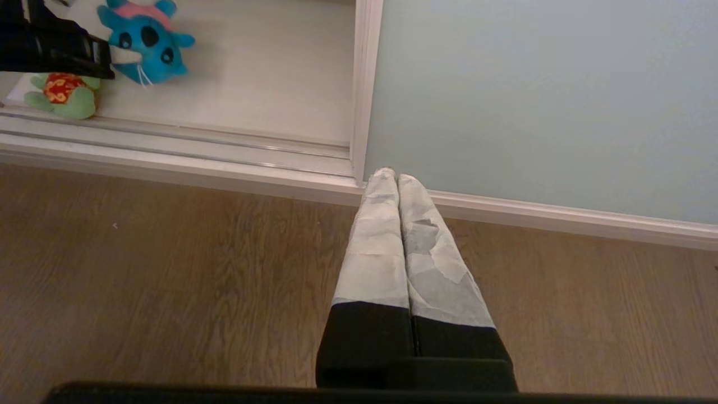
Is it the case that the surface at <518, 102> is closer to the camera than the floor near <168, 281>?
yes

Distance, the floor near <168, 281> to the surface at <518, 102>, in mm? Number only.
690

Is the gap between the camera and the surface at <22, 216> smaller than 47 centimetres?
no

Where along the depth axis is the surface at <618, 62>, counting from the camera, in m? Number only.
0.421

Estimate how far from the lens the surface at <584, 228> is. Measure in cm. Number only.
82.2

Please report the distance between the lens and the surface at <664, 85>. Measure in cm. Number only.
44.7

